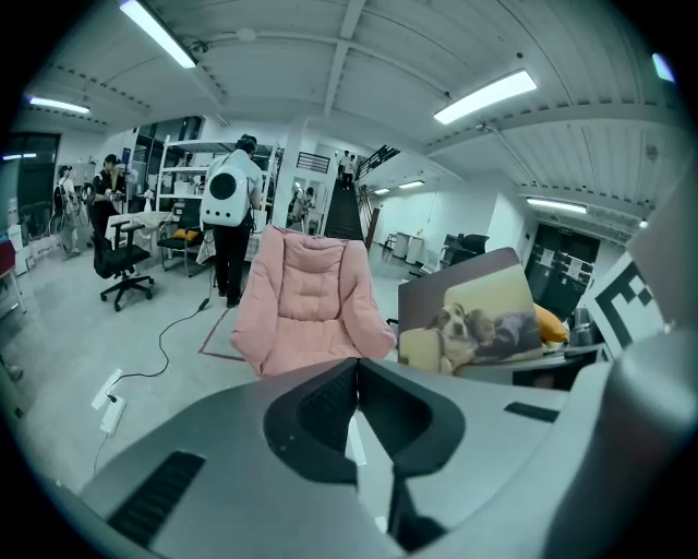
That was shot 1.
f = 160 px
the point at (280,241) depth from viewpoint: 0.87m
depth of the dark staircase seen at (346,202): 5.36m
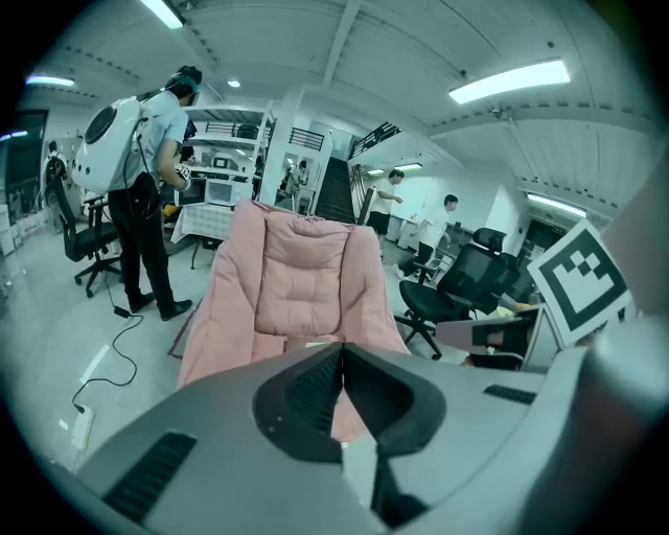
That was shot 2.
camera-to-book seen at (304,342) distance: 0.54m
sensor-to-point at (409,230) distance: 3.84m
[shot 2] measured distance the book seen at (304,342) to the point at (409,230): 4.06m
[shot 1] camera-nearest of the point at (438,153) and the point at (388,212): the point at (438,153)
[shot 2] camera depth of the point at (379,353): 0.09m
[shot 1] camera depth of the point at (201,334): 0.97m
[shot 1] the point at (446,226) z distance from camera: 3.54m
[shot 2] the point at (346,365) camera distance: 0.10m
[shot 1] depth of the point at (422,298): 0.21m
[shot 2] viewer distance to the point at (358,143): 5.20m
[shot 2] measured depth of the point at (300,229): 0.62m
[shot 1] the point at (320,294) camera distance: 0.94m
